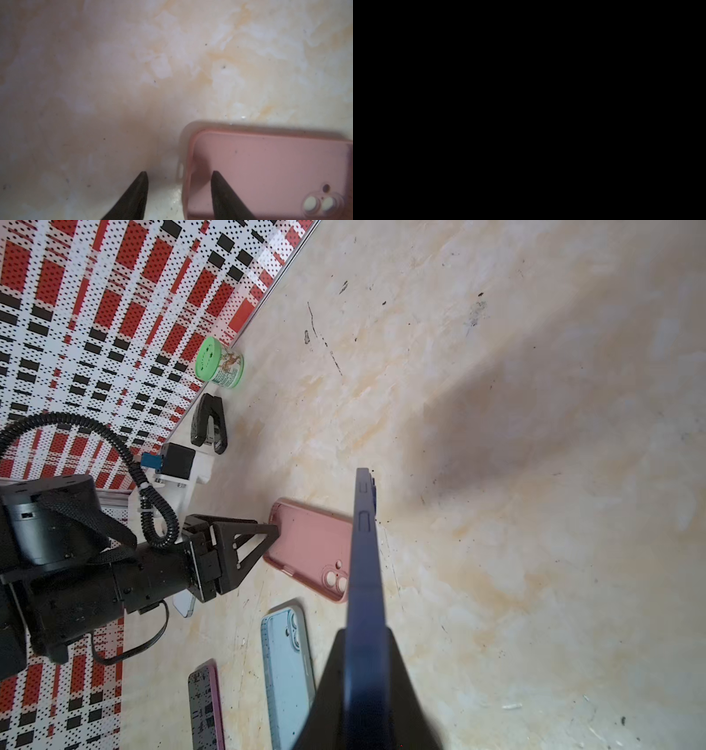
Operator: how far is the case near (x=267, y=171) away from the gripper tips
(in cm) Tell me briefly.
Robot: The fingertips are 7.7 cm from the case near (x=267, y=171).
